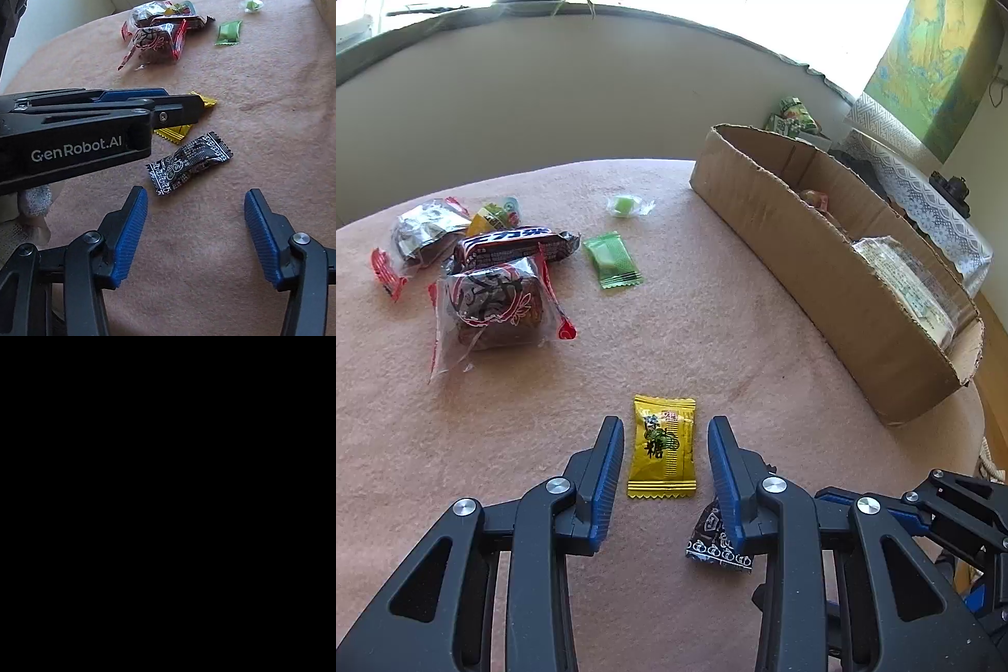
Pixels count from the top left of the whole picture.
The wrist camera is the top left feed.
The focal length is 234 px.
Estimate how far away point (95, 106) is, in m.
0.097
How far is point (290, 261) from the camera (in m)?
0.069
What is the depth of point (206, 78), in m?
0.198
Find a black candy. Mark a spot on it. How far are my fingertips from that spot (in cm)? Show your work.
Where the fingertips would meet: pixel (195, 197), depth ≈ 12.9 cm
Black candy: pixel (191, 162), depth ≈ 14.1 cm
Forward = object depth - fingertip depth = 14.1 - 12.9 = 1.2 cm
Right of the fingertips ≈ -0.3 cm
Down from the fingertips ≈ -1.9 cm
Straight-line distance = √(forward² + right² + down²) = √(1.2² + (-0.3)² + (-1.9)²) = 2.3 cm
